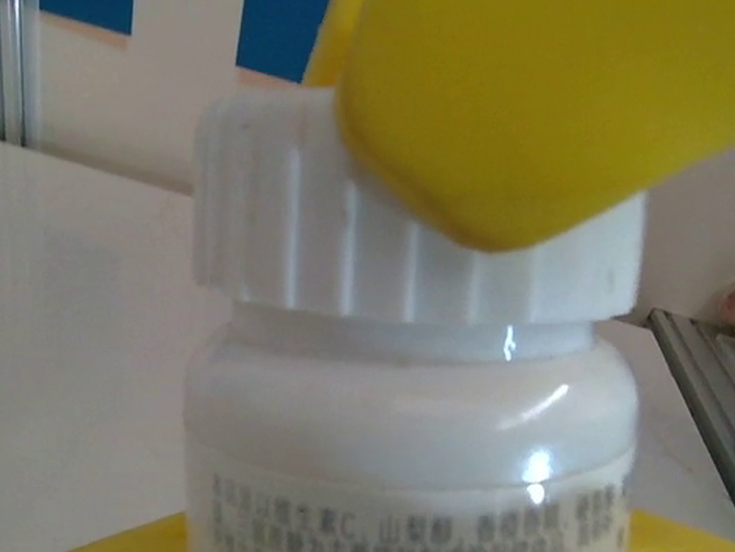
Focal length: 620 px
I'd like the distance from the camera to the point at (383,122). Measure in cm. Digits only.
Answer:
4.3
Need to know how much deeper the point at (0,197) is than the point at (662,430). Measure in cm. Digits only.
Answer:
8.3
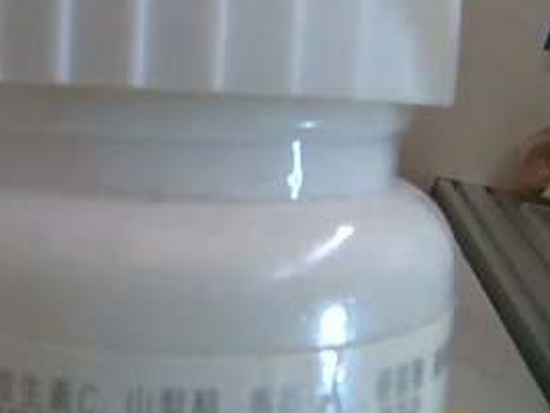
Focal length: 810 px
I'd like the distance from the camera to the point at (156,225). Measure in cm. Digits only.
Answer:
4.6
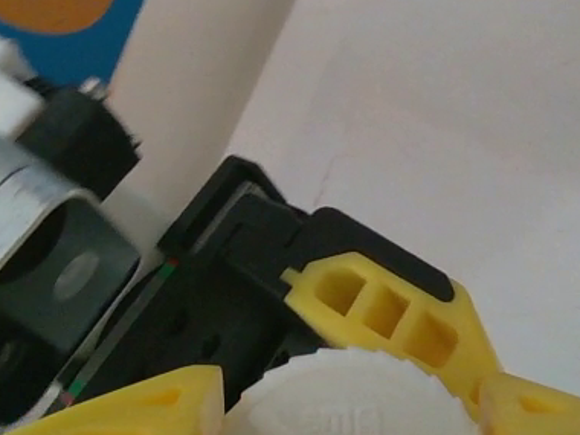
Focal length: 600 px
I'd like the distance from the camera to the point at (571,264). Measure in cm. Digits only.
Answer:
32.5
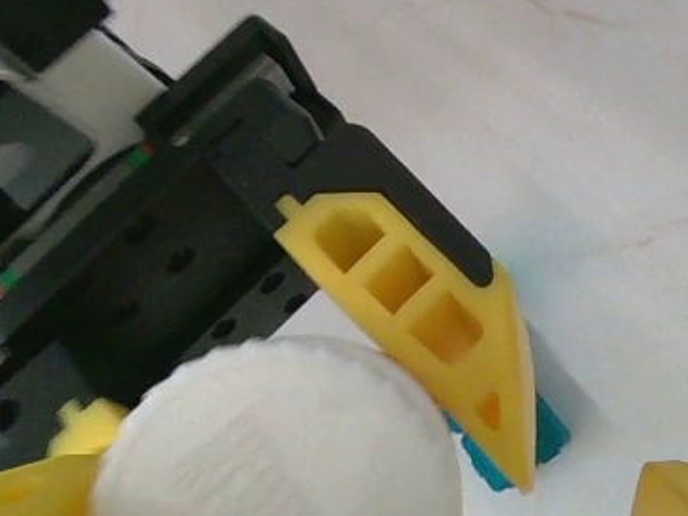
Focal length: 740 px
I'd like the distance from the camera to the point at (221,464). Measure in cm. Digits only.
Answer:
8.4
